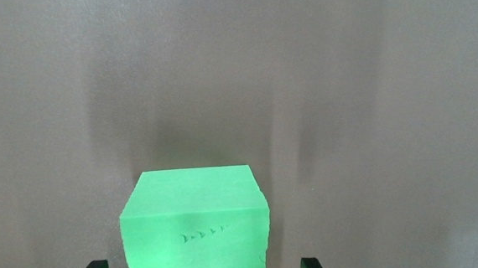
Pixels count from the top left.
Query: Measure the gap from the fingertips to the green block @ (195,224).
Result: 1.8 inches
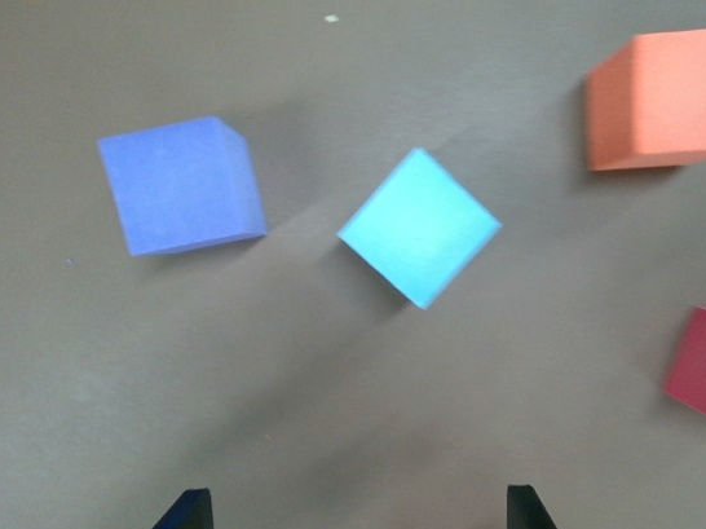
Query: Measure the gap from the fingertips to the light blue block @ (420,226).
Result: 5.7 inches
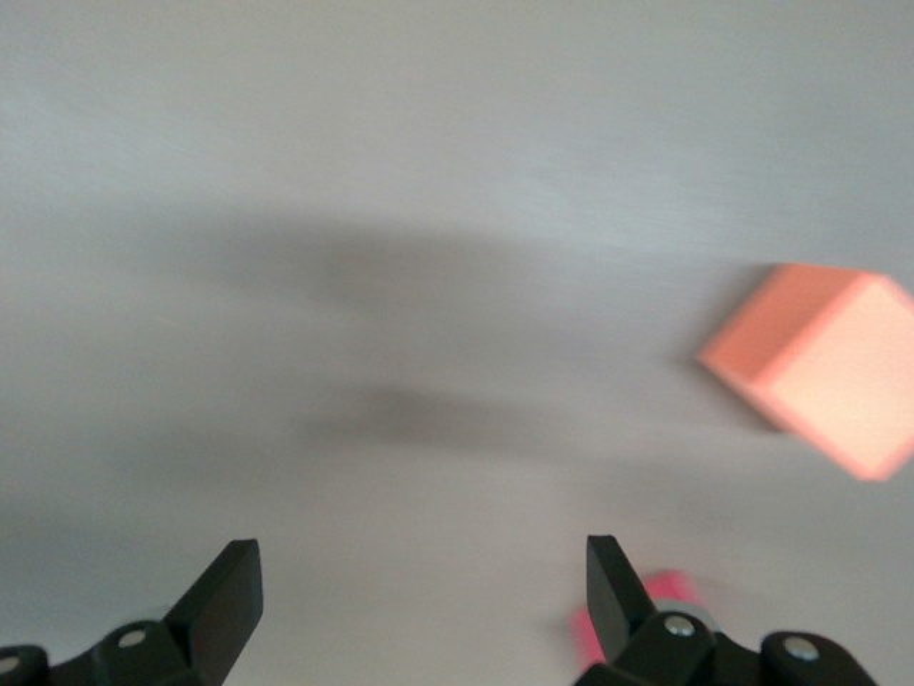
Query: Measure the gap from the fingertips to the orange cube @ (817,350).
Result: 6.4 inches
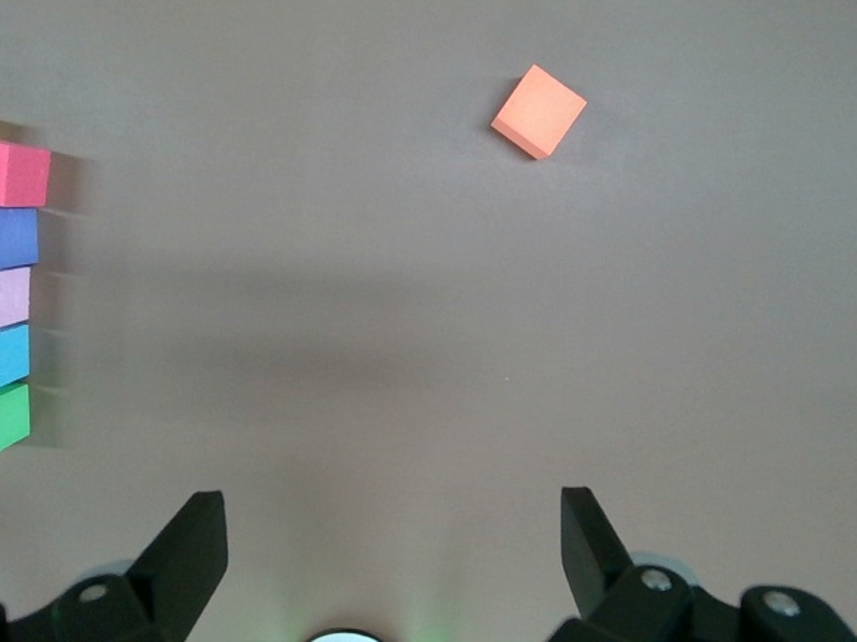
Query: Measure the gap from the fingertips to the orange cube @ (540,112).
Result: 17.5 inches
